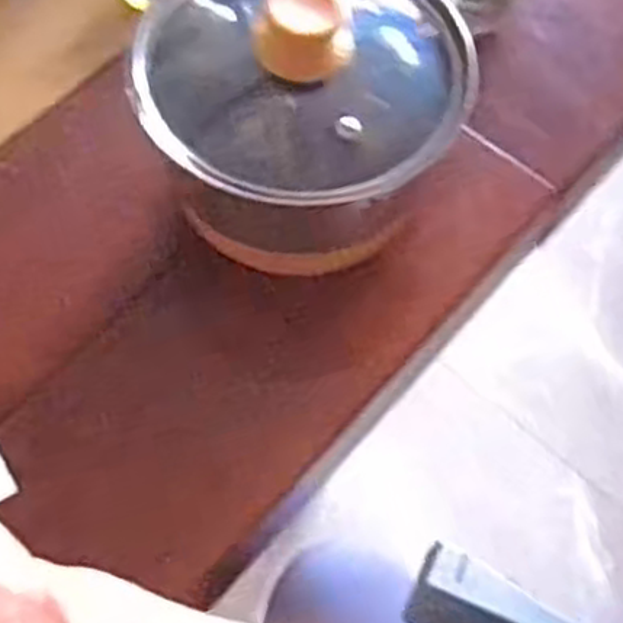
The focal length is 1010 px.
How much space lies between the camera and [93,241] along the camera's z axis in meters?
0.54

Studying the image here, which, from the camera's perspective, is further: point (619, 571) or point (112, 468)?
point (619, 571)

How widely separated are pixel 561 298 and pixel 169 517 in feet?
3.02

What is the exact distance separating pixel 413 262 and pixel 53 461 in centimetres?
21.3

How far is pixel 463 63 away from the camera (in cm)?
48.6

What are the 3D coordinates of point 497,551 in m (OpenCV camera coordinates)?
(0.219, 0.282, 1.201)

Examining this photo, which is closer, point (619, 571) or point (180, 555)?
point (180, 555)

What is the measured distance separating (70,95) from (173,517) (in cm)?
24.9

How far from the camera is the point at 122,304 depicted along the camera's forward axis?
1.720 ft

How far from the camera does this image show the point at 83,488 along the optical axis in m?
0.49

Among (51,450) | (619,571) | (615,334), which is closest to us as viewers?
(51,450)

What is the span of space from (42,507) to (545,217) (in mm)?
309

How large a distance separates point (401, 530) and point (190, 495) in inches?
29.69

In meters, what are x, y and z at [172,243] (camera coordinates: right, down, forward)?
(-0.075, -0.037, 0.539)

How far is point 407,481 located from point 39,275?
0.78 meters

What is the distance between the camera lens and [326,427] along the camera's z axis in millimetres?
533

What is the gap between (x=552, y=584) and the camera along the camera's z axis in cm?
119.0

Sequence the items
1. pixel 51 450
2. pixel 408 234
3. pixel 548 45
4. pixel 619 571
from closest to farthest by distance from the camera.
pixel 51 450 < pixel 408 234 < pixel 548 45 < pixel 619 571

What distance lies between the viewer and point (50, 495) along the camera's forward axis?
18.85 inches

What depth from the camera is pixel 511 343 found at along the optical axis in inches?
51.32

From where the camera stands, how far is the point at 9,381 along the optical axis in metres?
0.49

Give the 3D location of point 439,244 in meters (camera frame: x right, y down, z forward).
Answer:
(0.070, -0.037, 0.555)

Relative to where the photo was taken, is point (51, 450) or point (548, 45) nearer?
point (51, 450)
